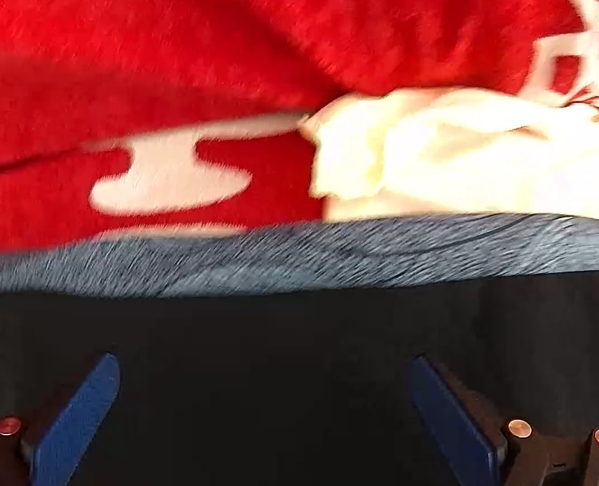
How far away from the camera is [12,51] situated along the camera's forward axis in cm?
11.1

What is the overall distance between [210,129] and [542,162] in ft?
0.624

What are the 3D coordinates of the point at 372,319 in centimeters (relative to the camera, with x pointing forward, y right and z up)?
(15.6, 3.4, -3.5)

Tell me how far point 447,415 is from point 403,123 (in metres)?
0.128

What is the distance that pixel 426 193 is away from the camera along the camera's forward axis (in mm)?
160

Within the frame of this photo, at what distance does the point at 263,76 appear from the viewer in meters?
0.162

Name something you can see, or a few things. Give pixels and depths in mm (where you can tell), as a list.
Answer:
- red blanket [146, 34]: 131 mm
- grey-blue patterned waistband [258, 255]: 161 mm
- folded black pants [258, 351]

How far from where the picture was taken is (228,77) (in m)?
0.159

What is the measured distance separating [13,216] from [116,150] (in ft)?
0.307

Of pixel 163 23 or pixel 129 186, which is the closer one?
pixel 163 23

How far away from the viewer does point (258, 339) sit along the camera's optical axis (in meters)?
0.154

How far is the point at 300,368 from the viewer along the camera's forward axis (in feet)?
0.485

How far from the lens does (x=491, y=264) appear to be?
0.162 metres

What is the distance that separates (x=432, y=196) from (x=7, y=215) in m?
0.272

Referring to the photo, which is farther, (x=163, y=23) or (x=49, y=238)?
(x=49, y=238)

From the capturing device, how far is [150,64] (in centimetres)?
14.4

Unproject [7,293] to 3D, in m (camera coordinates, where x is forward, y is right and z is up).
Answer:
(0.169, -0.189, -0.032)
